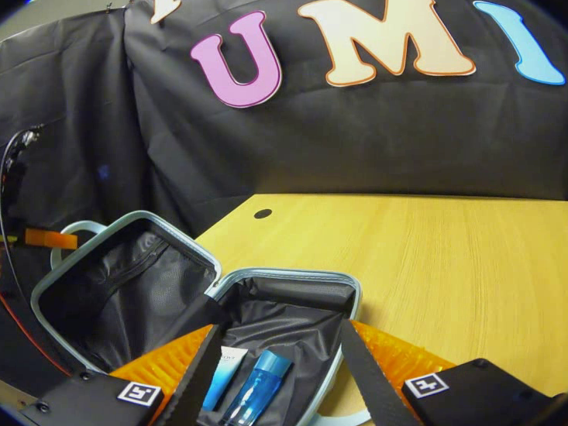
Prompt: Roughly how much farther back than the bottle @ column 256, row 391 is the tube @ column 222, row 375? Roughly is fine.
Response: Approx. 37 millimetres

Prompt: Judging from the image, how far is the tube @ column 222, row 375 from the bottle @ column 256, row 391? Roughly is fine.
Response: Approx. 64 millimetres

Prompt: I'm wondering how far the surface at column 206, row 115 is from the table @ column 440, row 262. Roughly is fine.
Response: Approx. 771 millimetres

